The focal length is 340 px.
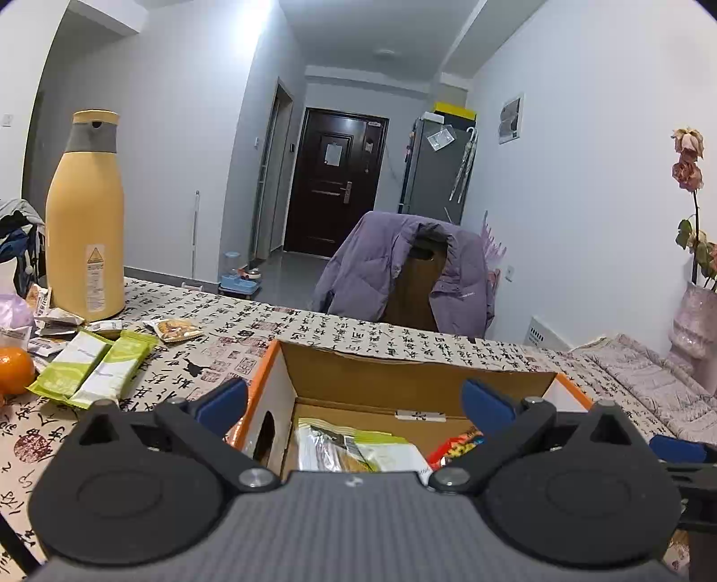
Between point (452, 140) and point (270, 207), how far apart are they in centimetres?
223.5

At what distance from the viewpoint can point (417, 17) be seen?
7.182 ft

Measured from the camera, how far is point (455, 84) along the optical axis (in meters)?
3.027

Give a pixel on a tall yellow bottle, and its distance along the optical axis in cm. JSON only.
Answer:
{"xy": [85, 224], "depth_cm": 34.1}

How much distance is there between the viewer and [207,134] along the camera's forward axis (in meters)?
2.269

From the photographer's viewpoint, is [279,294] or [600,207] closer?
[600,207]

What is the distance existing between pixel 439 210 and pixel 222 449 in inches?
121.02

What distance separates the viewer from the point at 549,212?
1425 mm

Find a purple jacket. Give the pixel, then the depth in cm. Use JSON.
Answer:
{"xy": [370, 261], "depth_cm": 111.3}

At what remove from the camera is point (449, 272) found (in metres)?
1.100

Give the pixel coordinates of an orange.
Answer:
[14,370]

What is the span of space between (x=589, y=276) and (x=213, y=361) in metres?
1.296

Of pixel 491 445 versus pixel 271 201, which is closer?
pixel 491 445

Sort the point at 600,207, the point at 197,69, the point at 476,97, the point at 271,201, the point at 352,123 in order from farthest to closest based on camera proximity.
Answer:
1. the point at 352,123
2. the point at 271,201
3. the point at 476,97
4. the point at 197,69
5. the point at 600,207

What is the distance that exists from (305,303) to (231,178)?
1.238 meters

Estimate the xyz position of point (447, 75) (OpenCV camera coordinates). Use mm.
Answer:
(1018, -2477, 3022)

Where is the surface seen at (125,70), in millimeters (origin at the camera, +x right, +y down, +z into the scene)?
(-2159, -2144, 2014)

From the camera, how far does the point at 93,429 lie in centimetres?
6.5

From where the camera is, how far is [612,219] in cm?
94.0

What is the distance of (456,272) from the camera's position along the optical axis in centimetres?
107.3

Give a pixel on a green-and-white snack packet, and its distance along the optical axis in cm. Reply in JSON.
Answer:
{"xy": [383, 450], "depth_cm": 25.9}
